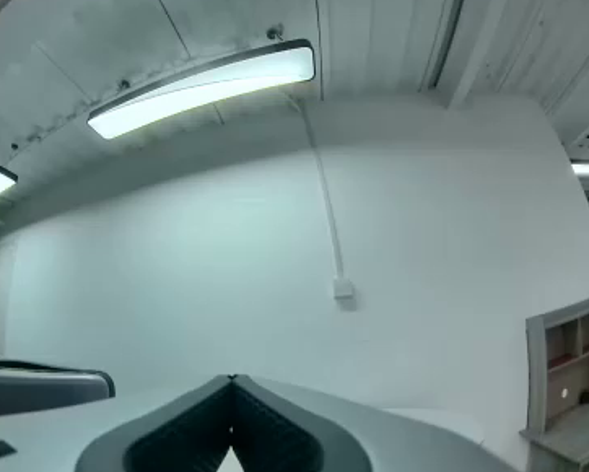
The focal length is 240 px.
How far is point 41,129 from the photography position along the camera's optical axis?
1137mm

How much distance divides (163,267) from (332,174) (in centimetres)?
113.5

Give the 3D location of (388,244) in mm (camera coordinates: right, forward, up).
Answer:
(480, 1271, -41)

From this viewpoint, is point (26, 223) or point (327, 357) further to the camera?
point (26, 223)

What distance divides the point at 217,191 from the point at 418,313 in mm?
1294

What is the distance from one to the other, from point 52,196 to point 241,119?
6.434ft

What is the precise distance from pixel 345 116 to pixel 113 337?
6.792ft

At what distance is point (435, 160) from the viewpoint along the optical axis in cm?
141.3

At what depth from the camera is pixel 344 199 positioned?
53.98 inches

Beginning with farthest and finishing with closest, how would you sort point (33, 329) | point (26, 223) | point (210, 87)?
1. point (26, 223)
2. point (33, 329)
3. point (210, 87)

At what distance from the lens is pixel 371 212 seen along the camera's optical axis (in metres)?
1.334

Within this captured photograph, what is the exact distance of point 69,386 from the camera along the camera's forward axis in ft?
0.243

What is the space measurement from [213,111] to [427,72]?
145.7 cm

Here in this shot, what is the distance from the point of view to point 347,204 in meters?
1.359

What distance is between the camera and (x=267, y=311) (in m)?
1.201

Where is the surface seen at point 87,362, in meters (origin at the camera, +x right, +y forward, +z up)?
(-1.348, 1.133, -0.844)

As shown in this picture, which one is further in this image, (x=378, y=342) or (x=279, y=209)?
(x=279, y=209)

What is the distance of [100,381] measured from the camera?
9.0cm

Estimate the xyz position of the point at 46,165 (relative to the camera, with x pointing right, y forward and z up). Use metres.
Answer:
(-2.119, 1.451, 0.702)

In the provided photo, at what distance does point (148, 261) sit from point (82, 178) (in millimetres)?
1226

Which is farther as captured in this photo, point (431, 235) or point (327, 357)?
point (431, 235)

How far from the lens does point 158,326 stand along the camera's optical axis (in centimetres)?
120.0

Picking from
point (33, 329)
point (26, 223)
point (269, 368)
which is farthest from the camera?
point (26, 223)
